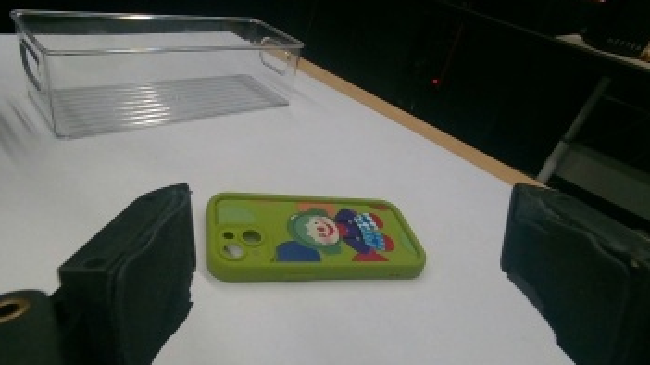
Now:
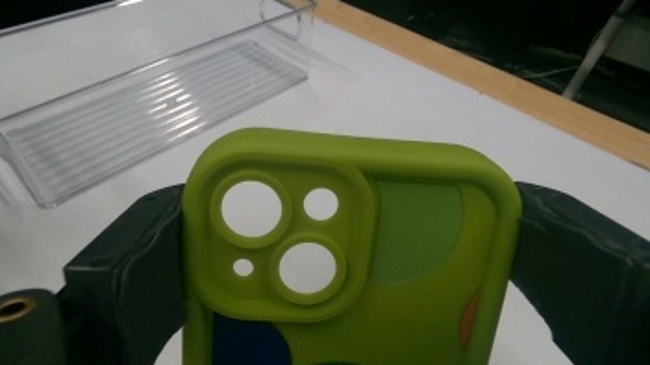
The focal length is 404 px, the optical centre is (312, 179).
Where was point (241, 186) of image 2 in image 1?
[221, 156]
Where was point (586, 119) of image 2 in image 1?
[509, 174]
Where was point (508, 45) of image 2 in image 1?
hidden
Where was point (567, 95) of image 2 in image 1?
hidden
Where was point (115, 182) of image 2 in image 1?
[120, 135]
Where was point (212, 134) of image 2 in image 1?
[204, 122]
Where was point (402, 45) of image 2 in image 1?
[370, 105]
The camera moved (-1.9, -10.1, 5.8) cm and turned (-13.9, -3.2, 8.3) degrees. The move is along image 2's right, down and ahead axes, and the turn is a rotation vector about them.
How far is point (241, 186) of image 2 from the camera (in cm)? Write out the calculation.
Same point in image 1: (221, 156)
Lens distortion: small
With the camera's turn undone = (221, 156) rotated by (13.9, 3.2, -8.3) degrees = (232, 68)
Disparity in y = 68 - 186 = -118 px
Pixels from centre = 68 - 179 = -111 px
Depth = (focal length * move down - pixels from centre * move ahead) / disparity = (404 * (-10.1) - (-111) * 5.8) / (-118) = (-4080.4 - (-643.8)) / (-118) = -3436.6 / (-118) = 29.1 cm
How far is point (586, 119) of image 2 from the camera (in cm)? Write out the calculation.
Same point in image 1: (509, 174)
Lens distortion: small
With the camera's turn undone = (509, 174) rotated by (13.9, 3.2, -8.3) degrees = (537, 39)
Disparity in y = 39 - 119 = -80 px
Pixels from centre = 39 - 179 = -140 px
Depth = (focal length * move down - pixels from centre * move ahead) / disparity = (404 * (-10.1) - (-140) * 5.8) / (-80) = (-4080.4 - (-812)) / (-80) = -3268.4 / (-80) = 40.9 cm
